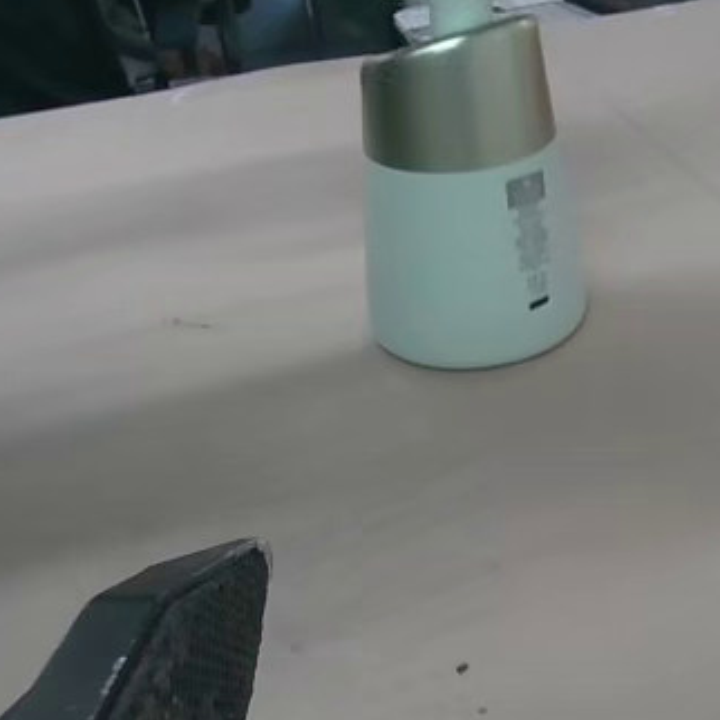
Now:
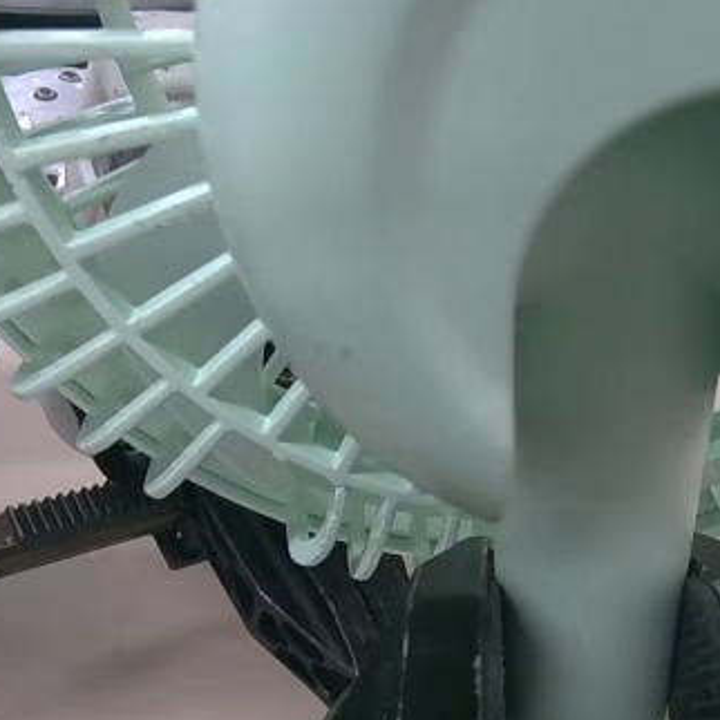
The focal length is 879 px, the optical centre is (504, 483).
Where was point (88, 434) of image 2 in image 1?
moved
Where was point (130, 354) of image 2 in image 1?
moved
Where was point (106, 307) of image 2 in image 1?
out of view
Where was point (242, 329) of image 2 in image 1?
out of view
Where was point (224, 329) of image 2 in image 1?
out of view
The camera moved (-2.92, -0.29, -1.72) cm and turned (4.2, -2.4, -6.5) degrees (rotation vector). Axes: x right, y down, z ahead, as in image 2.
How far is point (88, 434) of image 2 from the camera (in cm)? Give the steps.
Match in image 1: it moved, so can't triangulate
Depth: about 8.4 cm
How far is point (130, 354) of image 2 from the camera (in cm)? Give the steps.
Match in image 1: it moved, so can't triangulate
Depth: about 7.7 cm
